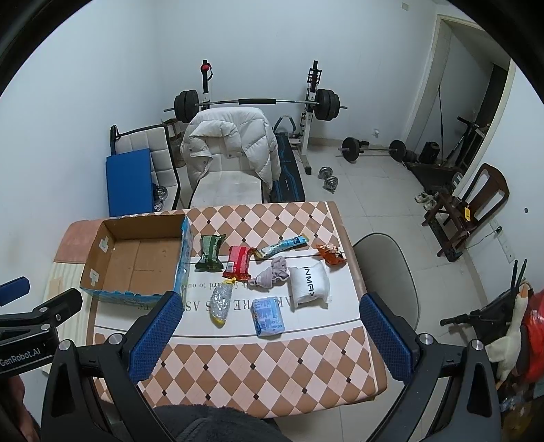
**Question:** Which is more close to camera, the surface at column 179, row 162 or the surface at column 121, row 151?
**Answer:** surface at column 121, row 151

**Question:** Can you estimate how far the surface at column 353, row 105 is from the surface at column 179, row 162? (Unit: cm)
**Answer:** 202

**Question:** Taking depth into account, what's the distance between the surface at column 386, row 154 and the surface at column 121, row 151? (Unit: cm)
**Answer:** 301

